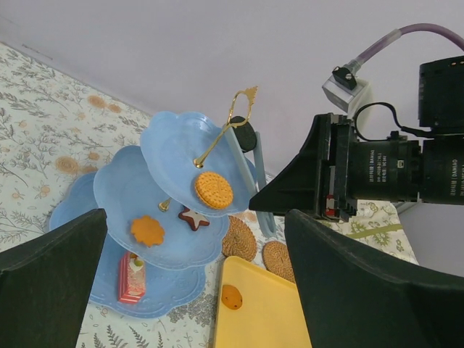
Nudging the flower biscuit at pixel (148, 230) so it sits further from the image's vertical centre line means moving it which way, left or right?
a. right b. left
b. left
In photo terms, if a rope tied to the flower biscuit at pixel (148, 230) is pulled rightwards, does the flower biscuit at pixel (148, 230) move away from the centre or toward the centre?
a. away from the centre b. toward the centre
b. toward the centre
